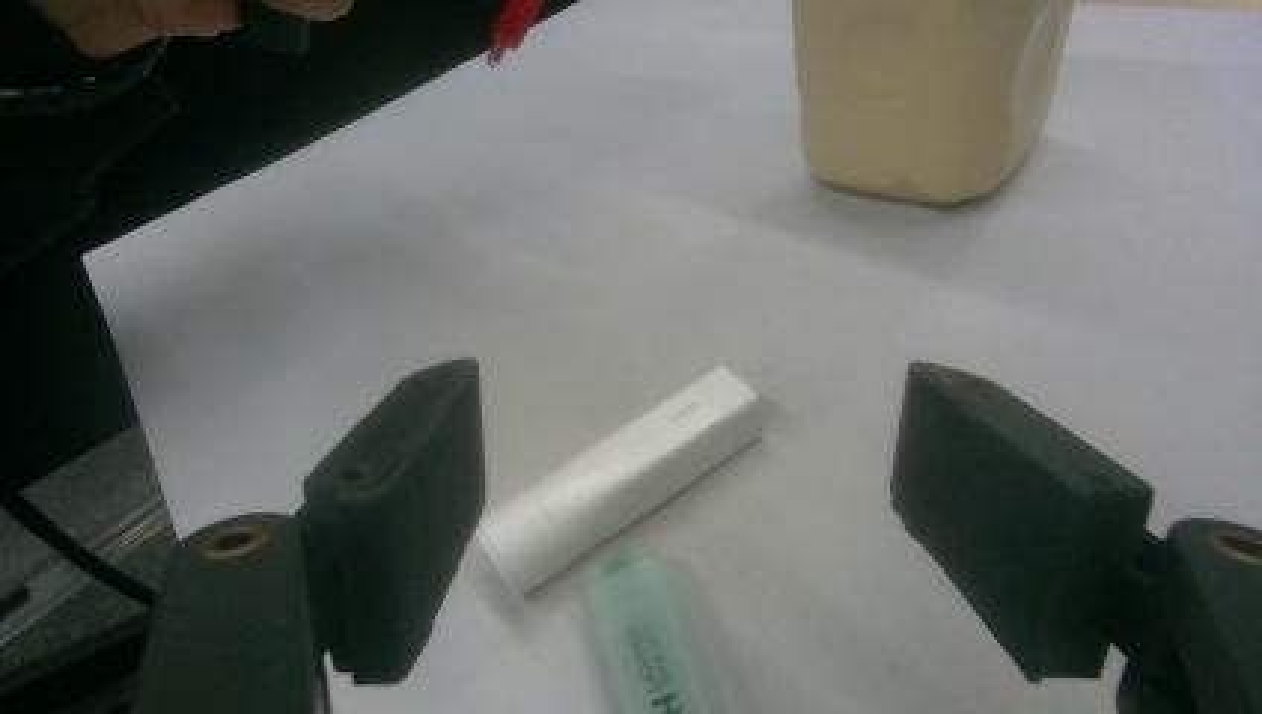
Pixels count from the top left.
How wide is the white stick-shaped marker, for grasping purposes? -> Roughly 2.5 centimeters
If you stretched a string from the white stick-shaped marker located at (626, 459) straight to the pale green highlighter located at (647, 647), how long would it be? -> Roughly 5.1 centimeters
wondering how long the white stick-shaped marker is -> Roughly 8.7 centimeters
